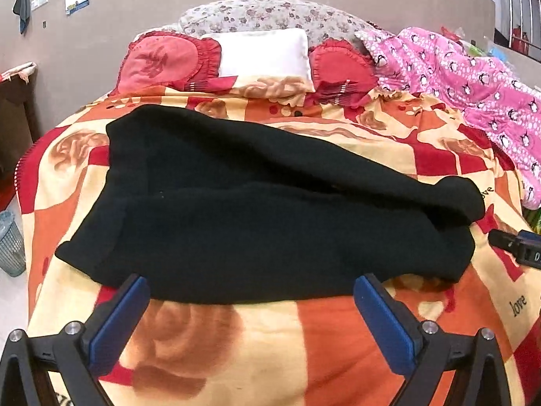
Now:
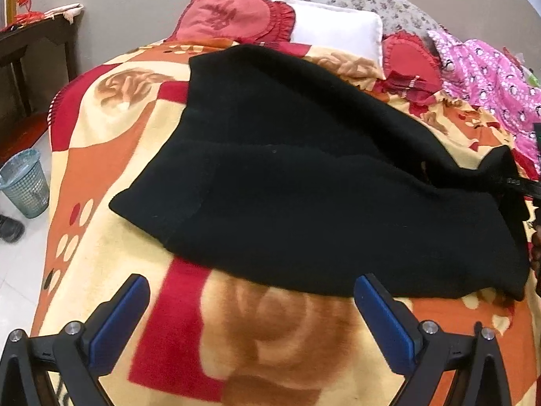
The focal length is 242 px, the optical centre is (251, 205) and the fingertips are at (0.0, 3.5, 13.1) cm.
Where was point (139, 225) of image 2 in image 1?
[76, 266]
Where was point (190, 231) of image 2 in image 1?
[109, 266]
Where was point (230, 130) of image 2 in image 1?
[142, 182]
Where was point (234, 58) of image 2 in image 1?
[141, 121]
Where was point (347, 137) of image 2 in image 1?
[243, 168]
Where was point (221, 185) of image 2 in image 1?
[128, 230]
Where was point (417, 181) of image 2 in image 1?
[309, 193]
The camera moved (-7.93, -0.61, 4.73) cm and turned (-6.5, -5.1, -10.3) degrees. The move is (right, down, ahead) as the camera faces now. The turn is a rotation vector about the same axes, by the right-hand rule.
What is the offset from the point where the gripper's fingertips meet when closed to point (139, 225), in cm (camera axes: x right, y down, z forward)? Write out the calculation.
Match in image 1: (76, 266)
Lens distortion: too large to triangulate
Estimated depth ≈ 14.6 cm
Right of the camera ≈ -7.3 cm
Down from the camera ≈ 1.3 cm
Offset = (right, down, depth) - fingertips = (-7.3, 1.3, 14.6) - (0.0, 3.5, 13.1) = (-7.3, -2.2, 1.5) cm
Between the fingers? no
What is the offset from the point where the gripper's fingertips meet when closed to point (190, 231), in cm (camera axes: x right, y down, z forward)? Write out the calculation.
Match in image 1: (109, 266)
Lens distortion: too large to triangulate
Estimated depth ≈ 15.1 cm
Right of the camera = (x - centre x) × depth / focal length = (190 - 251) × 15.1 / 242 = -3.8 cm
Down from the camera = (y - centre y) × depth / focal length = (231 - 205) × 15.1 / 242 = 1.6 cm
Offset = (right, down, depth) - fingertips = (-3.8, 1.6, 15.1) - (0.0, 3.5, 13.1) = (-3.8, -1.9, 2.0) cm
Between the fingers? no
